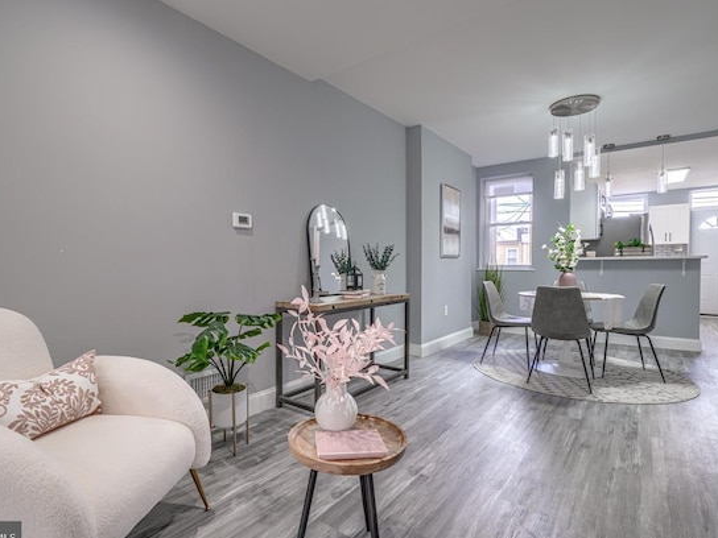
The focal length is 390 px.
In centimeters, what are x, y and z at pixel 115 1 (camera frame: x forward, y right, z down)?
(197, -125, -137)

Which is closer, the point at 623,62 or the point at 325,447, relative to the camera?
the point at 325,447

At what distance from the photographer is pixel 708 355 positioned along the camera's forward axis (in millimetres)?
4322

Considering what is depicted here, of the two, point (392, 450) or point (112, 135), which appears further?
point (112, 135)

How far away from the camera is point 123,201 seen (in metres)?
1.99

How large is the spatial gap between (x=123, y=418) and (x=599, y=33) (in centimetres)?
342

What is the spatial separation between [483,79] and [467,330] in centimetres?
322

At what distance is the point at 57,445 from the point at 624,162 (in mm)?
6894

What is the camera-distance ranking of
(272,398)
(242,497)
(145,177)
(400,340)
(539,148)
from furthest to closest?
(539,148) → (400,340) → (272,398) → (145,177) → (242,497)

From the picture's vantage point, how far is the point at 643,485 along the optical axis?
181cm

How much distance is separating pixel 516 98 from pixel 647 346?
3424 mm

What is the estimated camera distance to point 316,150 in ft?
10.4

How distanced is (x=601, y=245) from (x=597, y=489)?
13.7 ft

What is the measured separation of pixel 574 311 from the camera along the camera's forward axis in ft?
10.1

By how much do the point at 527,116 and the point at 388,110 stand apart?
143 centimetres

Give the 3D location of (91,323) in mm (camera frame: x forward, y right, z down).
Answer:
(1869, -1302, 267)

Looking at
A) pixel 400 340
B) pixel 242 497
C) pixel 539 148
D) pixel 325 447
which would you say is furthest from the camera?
pixel 539 148

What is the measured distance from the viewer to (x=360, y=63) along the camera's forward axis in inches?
118

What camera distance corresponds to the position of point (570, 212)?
17.7 ft

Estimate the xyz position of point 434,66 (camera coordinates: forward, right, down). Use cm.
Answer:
(302, 58, -157)

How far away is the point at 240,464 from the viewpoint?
1.97 meters

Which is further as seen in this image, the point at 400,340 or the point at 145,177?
the point at 400,340

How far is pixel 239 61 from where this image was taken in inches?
101
